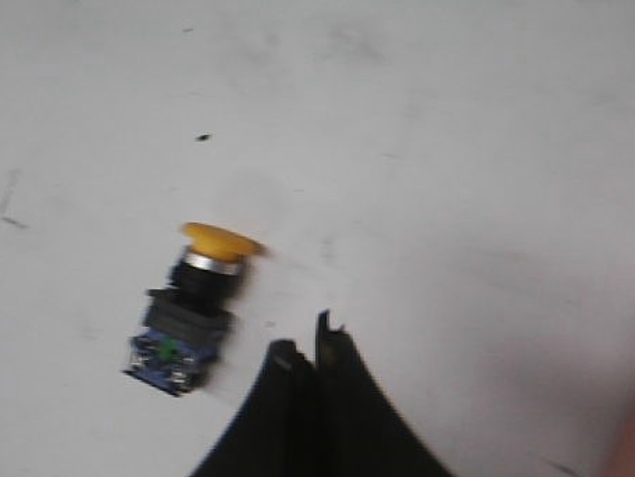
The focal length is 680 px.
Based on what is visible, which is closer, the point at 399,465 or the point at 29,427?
the point at 399,465

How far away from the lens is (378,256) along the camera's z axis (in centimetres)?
26.7

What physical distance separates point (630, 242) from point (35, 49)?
274 mm

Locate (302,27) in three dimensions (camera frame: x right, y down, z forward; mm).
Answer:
(-7, -90, 289)

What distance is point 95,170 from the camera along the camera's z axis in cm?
30.4

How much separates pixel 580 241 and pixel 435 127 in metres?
0.068

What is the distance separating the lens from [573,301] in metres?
0.248

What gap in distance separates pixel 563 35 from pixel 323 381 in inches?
8.39

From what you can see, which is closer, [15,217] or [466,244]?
[466,244]

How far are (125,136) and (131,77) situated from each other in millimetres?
28

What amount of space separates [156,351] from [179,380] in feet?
0.046

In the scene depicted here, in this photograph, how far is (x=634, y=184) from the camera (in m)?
0.249

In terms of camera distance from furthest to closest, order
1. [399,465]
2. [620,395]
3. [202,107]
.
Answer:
[202,107] > [620,395] > [399,465]

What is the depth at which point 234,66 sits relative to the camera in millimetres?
294

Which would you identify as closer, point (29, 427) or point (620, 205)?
point (620, 205)

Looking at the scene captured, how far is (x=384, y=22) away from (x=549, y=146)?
83 millimetres

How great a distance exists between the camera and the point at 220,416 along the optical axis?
0.894 ft

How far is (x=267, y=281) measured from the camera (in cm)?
27.4

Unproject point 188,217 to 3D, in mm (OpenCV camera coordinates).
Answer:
(-55, -9, 288)

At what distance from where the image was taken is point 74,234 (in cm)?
30.3

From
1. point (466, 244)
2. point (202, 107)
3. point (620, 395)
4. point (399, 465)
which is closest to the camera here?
point (399, 465)

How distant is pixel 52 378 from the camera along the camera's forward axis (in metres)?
0.296

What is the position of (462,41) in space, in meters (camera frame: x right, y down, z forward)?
(0.057, -0.079, 0.271)
